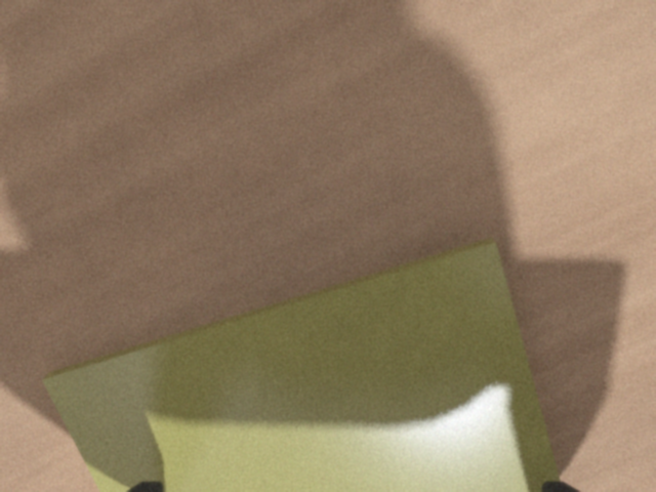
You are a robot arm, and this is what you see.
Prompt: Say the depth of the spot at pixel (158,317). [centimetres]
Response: 13.2

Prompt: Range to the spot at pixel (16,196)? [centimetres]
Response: 12.5

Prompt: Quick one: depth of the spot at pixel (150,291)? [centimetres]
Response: 13.1

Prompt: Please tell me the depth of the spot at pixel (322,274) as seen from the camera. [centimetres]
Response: 12.8

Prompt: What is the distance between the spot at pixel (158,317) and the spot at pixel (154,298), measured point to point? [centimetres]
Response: 0.4

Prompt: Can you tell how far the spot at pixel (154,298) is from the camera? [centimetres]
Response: 13.1

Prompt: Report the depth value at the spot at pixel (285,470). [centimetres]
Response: 13.9

